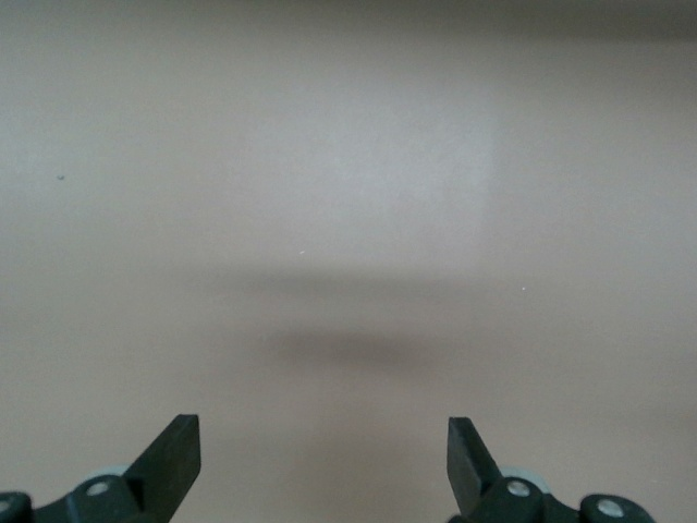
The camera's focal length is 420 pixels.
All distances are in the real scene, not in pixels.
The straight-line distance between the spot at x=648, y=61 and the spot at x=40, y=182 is 746 millimeters.
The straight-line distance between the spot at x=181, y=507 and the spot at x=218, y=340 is 246 millimeters.
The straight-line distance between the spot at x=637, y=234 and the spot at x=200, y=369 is 574 millimeters.
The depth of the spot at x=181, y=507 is 576 millimeters.
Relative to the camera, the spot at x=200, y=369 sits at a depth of 551 millimeters.
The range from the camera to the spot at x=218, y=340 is 545 millimeters.
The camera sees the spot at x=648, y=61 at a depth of 482 millimeters.
